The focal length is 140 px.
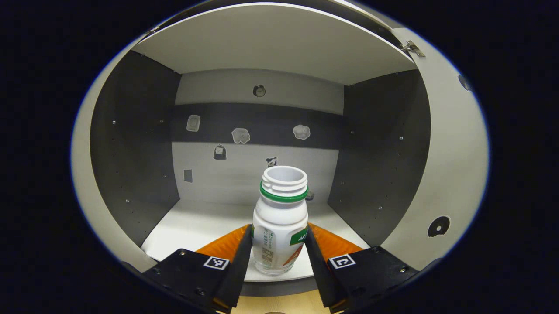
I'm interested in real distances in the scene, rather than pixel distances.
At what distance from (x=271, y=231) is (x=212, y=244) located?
0.054 m

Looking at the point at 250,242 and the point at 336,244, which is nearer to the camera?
the point at 336,244

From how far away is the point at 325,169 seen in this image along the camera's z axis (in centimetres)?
40.4

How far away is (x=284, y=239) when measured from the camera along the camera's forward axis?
100 mm

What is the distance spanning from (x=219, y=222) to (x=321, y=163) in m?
0.336

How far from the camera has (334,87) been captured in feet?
1.144

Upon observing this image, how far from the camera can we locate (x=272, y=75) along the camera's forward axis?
315 millimetres

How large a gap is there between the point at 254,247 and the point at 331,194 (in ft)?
1.179

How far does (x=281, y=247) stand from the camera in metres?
0.104

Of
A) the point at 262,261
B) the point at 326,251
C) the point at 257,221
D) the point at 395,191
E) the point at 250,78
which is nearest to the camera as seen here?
the point at 326,251

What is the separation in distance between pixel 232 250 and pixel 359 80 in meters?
0.459

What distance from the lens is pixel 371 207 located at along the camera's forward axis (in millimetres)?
241

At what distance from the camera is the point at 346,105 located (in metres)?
0.357

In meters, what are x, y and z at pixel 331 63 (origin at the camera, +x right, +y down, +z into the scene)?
(0.118, -0.243, 0.227)

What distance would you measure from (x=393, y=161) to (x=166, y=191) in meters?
0.538

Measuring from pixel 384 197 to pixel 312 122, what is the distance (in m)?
0.281

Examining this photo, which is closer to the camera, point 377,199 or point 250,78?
point 377,199

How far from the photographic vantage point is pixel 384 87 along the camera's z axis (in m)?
0.199

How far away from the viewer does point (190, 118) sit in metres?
0.306

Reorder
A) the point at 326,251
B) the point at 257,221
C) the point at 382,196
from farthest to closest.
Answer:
1. the point at 382,196
2. the point at 257,221
3. the point at 326,251

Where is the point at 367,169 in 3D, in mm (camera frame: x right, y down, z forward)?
(204, 28, 274)

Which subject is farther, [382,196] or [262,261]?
[382,196]

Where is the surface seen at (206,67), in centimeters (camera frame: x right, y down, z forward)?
(-19.8, -28.1, 26.3)
